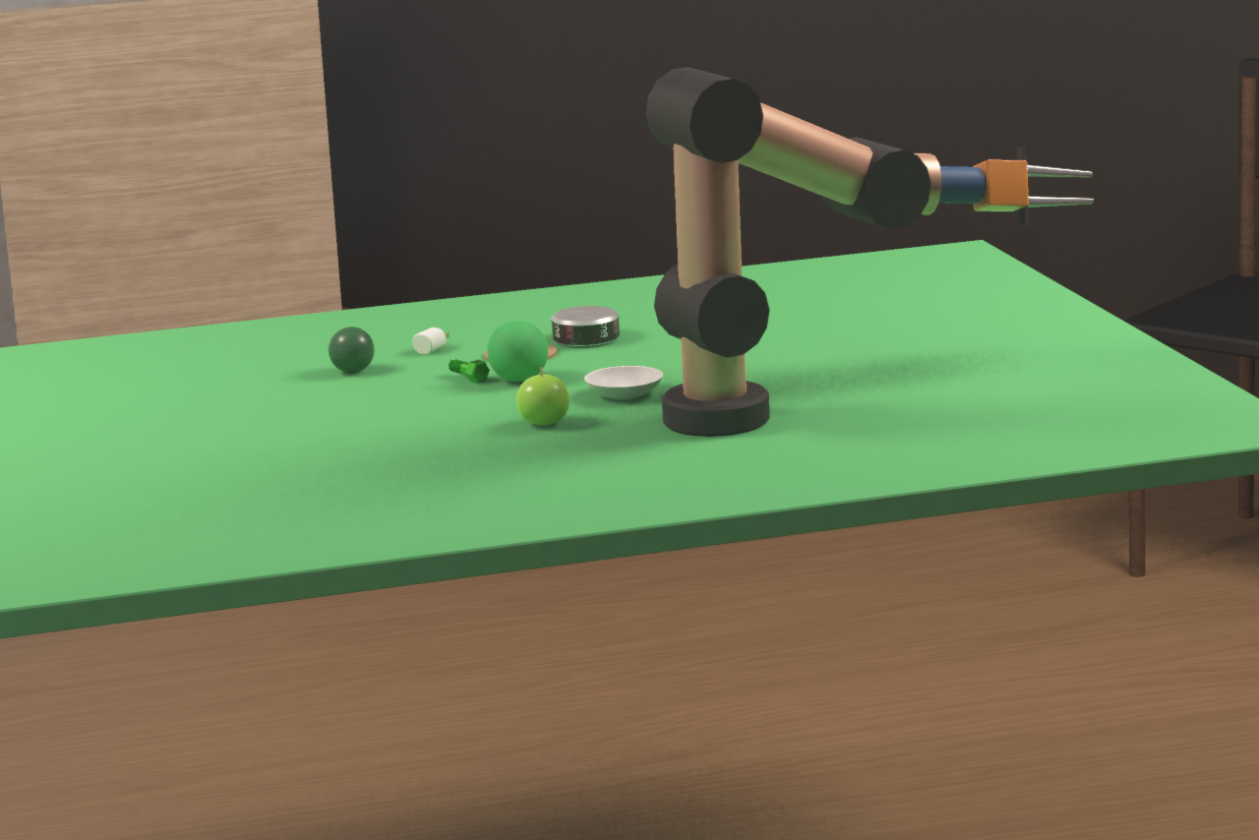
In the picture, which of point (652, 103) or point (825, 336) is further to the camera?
point (825, 336)

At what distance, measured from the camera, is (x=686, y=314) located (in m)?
3.365

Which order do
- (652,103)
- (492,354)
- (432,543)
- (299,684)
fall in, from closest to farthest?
(432,543), (652,103), (492,354), (299,684)

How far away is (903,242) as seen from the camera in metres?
6.301

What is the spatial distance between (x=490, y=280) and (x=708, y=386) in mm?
3762

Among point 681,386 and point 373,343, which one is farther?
point 373,343

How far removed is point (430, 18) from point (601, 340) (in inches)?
133.46

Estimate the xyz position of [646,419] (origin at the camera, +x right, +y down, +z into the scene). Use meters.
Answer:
(0.020, -0.001, 3.467)

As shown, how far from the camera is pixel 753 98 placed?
10.865 feet

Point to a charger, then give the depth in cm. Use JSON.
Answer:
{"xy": [430, 340], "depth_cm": 378.0}

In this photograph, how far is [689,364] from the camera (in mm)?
3403

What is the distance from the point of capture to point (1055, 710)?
4.745 metres

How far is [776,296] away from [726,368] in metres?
0.610

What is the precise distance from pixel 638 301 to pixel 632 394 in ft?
1.582

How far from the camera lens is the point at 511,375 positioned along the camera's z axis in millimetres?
3620

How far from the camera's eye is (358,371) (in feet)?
12.189

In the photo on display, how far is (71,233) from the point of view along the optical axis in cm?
655.9

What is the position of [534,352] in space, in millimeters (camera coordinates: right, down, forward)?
(-113, -80, 3612)
